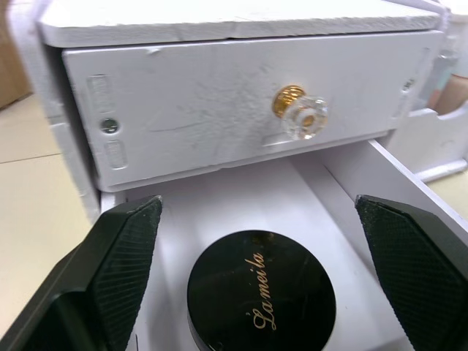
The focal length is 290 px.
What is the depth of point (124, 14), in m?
0.090
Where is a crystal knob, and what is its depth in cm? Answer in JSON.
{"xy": [303, 113], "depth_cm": 10.7}
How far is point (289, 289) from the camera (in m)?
0.086
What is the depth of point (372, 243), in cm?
8.5
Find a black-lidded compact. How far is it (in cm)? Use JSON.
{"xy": [260, 294], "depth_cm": 8.4}
